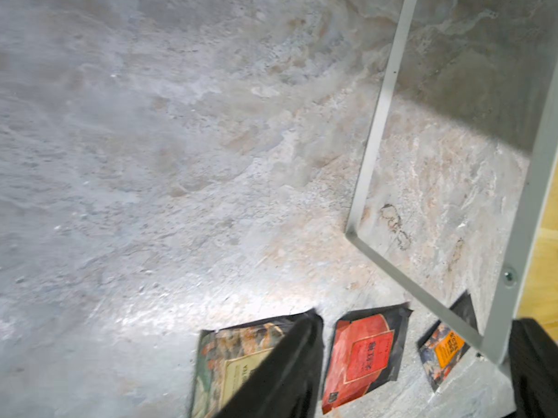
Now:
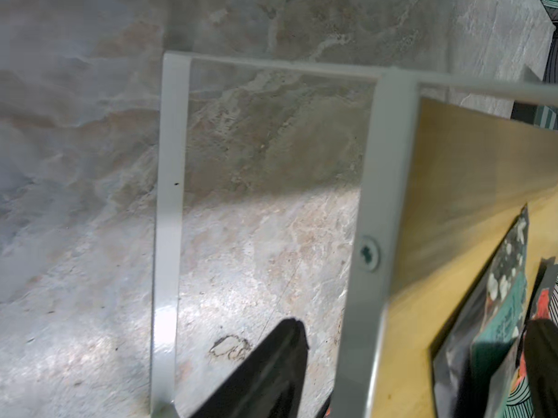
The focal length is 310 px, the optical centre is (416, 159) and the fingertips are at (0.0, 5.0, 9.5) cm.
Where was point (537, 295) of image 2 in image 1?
out of view
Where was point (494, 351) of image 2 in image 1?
out of view
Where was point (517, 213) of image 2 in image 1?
out of view
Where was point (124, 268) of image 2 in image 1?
[360, 115]
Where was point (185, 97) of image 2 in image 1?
[410, 20]
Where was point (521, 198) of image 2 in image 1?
out of view
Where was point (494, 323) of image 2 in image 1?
out of view
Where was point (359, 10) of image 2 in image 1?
out of view
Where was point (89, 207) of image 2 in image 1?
[357, 66]
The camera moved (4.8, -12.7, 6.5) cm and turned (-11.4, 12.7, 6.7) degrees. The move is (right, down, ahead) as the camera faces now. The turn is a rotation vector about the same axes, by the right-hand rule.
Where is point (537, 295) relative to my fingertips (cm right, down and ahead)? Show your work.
Match in image 1: out of view, so can't triangulate
Estimated depth ≈ 23.0 cm
Right of the camera ≈ 9.0 cm
Down from the camera ≈ 9.5 cm
From the fingertips = (right, down, depth) - fingertips = (9.0, 9.5, 23.0) - (0.0, 5.0, 9.5) = (9.0, 4.5, 13.5) cm
Between the fingers? no
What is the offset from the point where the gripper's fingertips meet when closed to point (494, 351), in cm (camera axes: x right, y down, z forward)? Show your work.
Match in image 1: out of view, so can't triangulate
Estimated depth ≈ 14.3 cm
Right of the camera ≈ 3.6 cm
Down from the camera ≈ 8.3 cm
From the fingertips = (right, down, depth) - fingertips = (3.6, 8.3, 14.3) - (0.0, 5.0, 9.5) = (3.6, 3.3, 4.8) cm
Between the fingers? no
